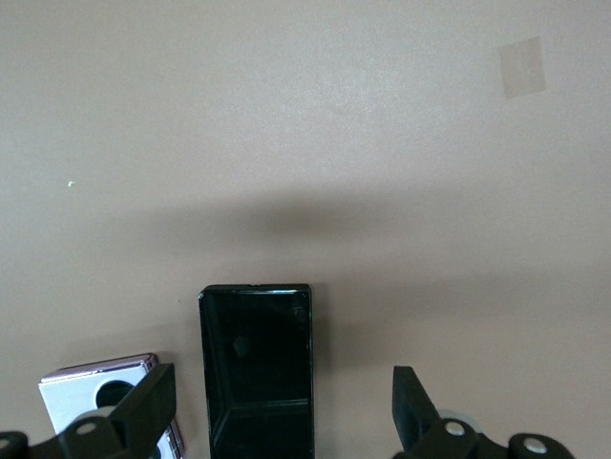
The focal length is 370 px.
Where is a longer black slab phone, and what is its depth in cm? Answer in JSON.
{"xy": [255, 325], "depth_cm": 23.2}
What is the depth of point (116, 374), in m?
0.235
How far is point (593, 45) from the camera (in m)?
0.208
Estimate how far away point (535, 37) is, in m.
0.208
